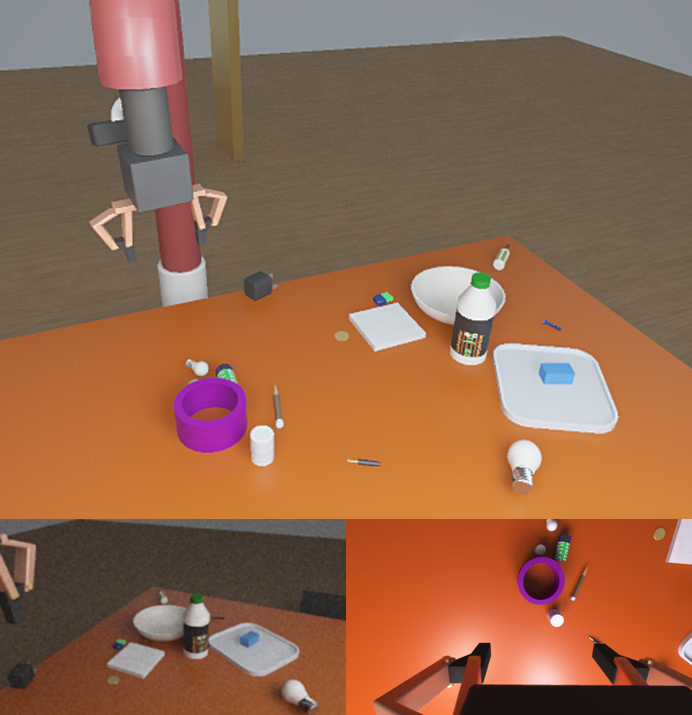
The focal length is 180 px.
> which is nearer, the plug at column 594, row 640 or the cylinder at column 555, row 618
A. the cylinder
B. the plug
A.
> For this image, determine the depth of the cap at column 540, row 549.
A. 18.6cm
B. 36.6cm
B.
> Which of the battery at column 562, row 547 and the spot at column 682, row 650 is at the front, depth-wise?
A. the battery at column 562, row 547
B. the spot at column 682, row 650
A.
